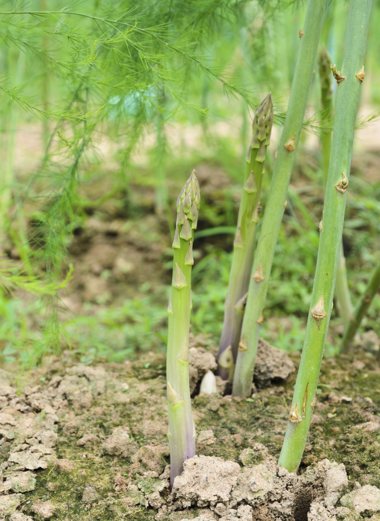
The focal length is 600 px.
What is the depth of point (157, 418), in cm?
41.0
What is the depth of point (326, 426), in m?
0.400
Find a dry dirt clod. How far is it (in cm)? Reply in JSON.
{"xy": [205, 481], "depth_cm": 33.9}
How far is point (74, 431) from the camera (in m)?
0.401
